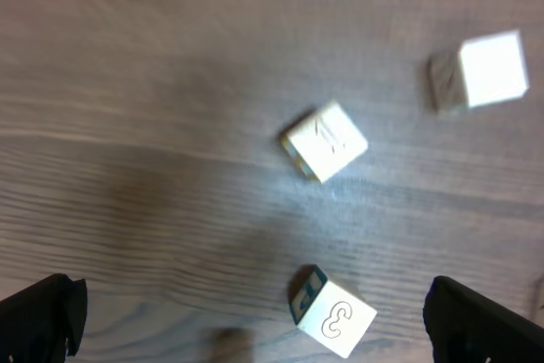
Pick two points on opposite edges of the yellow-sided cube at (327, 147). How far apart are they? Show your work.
True size ≈ 3.0 cm
Edges: (306, 118), (342, 166)
Size in pixels = √((342 - 306)² + (166 - 118)²) = 60 px
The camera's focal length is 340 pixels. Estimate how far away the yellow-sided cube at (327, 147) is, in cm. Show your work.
Distance = focal length · true size / size in pixels = 340 · 3.0 / 60 = 17.0 cm
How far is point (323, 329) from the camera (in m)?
0.172
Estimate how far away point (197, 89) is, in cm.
20.4
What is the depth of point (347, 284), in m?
0.200
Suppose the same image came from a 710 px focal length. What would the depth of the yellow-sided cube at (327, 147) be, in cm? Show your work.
Distance = focal length · true size / size in pixels = 710 · 3.0 / 60 = 35.5 cm
